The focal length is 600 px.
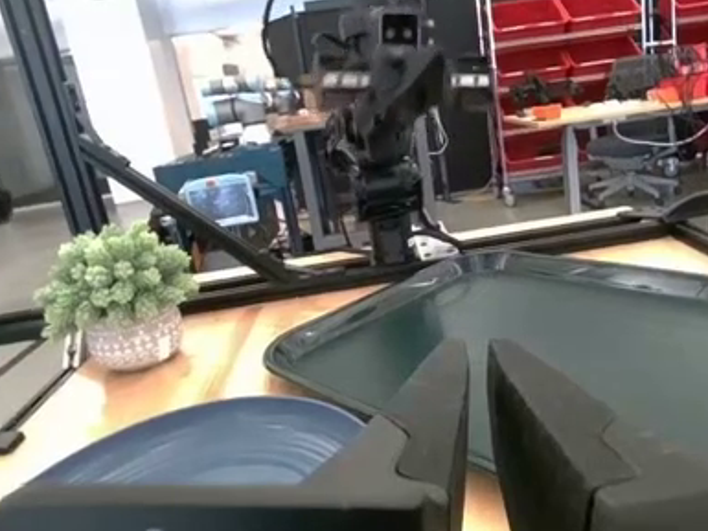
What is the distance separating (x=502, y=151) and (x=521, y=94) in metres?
0.577

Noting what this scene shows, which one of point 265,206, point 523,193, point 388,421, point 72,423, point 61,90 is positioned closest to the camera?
point 388,421

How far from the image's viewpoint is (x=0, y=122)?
4796mm

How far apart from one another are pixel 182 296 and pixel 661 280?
48.0 centimetres

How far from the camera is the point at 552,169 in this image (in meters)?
4.186

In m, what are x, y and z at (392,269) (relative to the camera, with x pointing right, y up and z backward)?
(0.050, -0.005, -0.744)

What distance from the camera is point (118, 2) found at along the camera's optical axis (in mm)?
4794

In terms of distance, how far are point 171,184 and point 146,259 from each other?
2292 mm

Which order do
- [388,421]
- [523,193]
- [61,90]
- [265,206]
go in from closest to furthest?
1. [388,421]
2. [61,90]
3. [265,206]
4. [523,193]

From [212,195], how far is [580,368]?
7.880ft

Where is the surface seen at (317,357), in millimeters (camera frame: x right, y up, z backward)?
(-33, -87, -569)

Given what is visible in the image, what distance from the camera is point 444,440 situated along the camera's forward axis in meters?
0.067

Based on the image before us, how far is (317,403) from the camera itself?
1.412 ft

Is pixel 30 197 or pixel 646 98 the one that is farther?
pixel 30 197

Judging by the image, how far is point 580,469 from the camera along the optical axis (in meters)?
0.059

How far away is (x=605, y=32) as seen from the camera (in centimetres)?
403.5

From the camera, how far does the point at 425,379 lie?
0.283 ft

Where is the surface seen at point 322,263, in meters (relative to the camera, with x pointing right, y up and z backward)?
(-0.040, 0.003, -0.819)

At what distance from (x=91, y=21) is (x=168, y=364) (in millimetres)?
5012

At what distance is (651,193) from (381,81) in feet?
12.022

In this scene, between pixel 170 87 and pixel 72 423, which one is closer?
pixel 72 423

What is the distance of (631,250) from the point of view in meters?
0.693
